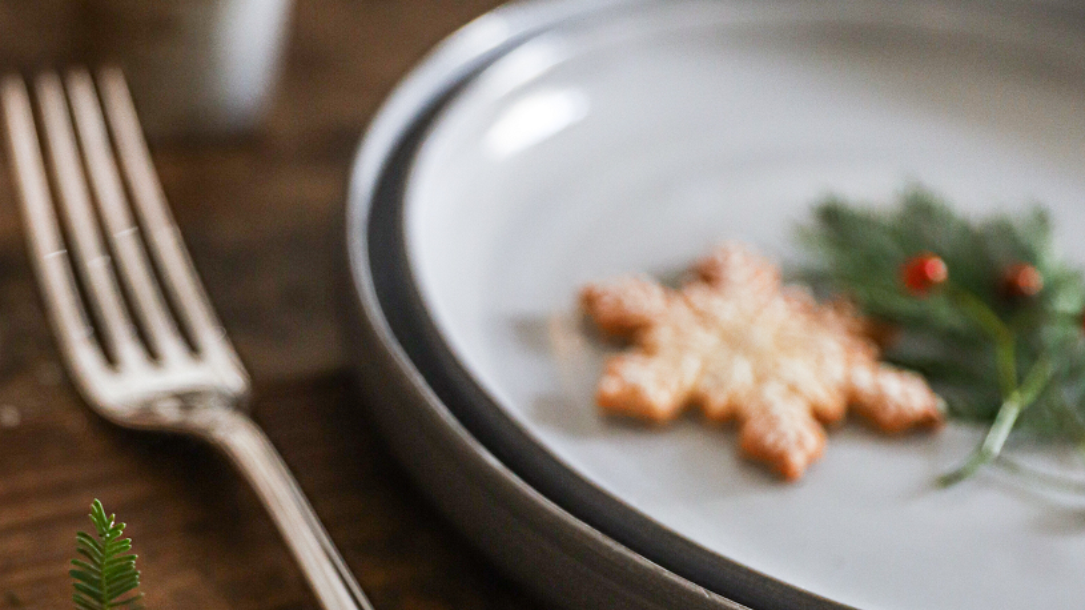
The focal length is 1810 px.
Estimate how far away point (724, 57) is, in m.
0.36
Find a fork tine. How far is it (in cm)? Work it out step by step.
Pixel: (168, 236)
Endpoints: (101, 71), (234, 393)
Apparent size = √((234 − 101)² + (393 − 71)²) = 348 px
True size ≈ 5.8 cm
Depth = focal length × true size / apparent size = 1810 × 5.8 / 348 = 30.2 cm
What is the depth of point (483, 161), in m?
0.32
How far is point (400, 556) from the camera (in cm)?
26.4
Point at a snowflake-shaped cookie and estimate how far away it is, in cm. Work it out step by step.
Pixel: (750, 358)
Endpoints: (585, 308), (941, 412)
Apparent size = √((941 − 585)² + (412 − 308)²) = 371 px
True size ≈ 5.8 cm
Depth = focal length × true size / apparent size = 1810 × 5.8 / 371 = 28.3 cm
